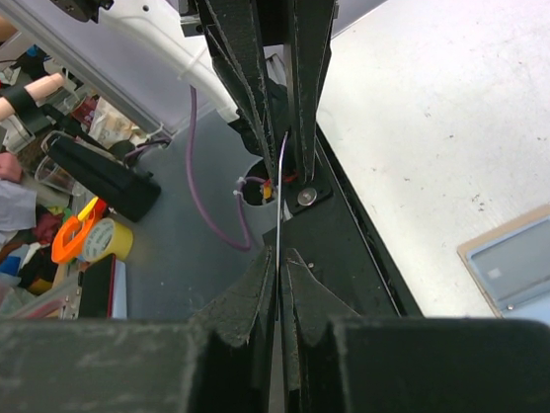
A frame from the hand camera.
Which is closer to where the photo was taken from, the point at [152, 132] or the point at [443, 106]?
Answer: the point at [443, 106]
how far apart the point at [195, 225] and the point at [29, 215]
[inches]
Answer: 90.8 inches
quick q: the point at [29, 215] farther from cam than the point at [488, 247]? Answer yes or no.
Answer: yes
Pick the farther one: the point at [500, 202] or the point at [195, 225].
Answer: the point at [195, 225]
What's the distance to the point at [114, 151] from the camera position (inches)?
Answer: 35.6 inches
